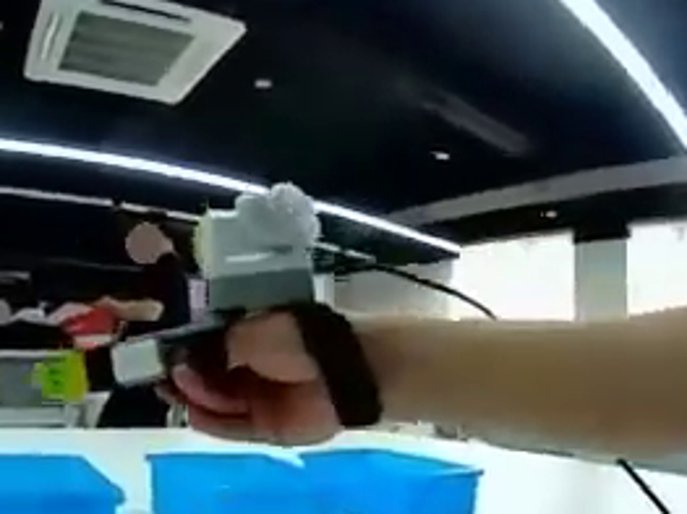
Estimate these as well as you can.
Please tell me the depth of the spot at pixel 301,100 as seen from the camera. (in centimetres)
I'd say 337.7 cm.
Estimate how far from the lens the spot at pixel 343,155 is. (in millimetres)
Depth: 4121 mm.
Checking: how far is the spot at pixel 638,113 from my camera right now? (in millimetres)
Around 3138 mm.
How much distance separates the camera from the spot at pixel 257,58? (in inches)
Roughly 115.3 in.
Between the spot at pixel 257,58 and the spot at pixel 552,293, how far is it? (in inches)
Straight line: 131.3 in.
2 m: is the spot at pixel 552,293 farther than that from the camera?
yes
